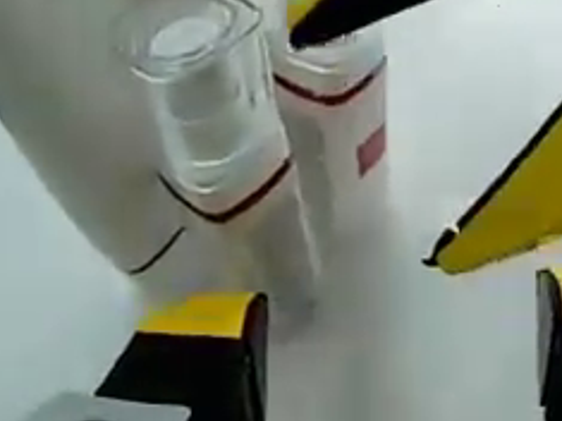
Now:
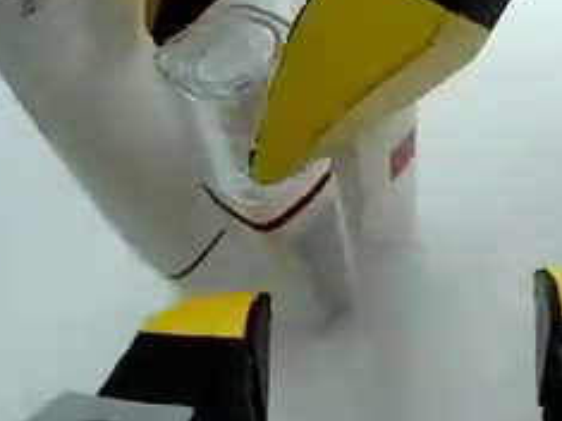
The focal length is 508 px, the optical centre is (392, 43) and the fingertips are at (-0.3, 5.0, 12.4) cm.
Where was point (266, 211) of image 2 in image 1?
[219, 201]
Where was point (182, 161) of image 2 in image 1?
[138, 148]
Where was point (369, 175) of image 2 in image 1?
[335, 169]
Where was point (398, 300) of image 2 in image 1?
[371, 297]
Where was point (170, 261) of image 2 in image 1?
[130, 256]
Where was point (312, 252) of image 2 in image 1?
[272, 246]
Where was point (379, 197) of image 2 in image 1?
[347, 191]
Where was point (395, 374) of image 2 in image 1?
[371, 373]
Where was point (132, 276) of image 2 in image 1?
[92, 270]
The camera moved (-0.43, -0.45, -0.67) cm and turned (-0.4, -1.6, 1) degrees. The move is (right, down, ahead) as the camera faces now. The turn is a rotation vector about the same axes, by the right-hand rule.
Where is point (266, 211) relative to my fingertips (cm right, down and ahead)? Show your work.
Match in image 1: (219, 201)
Lens distortion: too large to triangulate
Estimated depth ≈ 11.8 cm
Right of the camera ≈ -3.1 cm
Down from the camera ≈ 4.2 cm
From the fingertips = (right, down, depth) - fingertips = (-3.1, 4.2, 11.8) - (-0.3, 5.0, 12.4) = (-2.8, -0.8, -0.6) cm
Between the fingers? maybe
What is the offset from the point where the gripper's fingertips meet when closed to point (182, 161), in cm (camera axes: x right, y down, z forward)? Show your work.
Match in image 1: (138, 148)
Lens distortion: too large to triangulate
Estimated depth ≈ 13.2 cm
Right of the camera ≈ -5.9 cm
Down from the camera ≈ 3.3 cm
From the fingertips = (right, down, depth) - fingertips = (-5.9, 3.3, 13.2) - (-0.3, 5.0, 12.4) = (-5.6, -1.7, 0.8) cm
Between the fingers? no
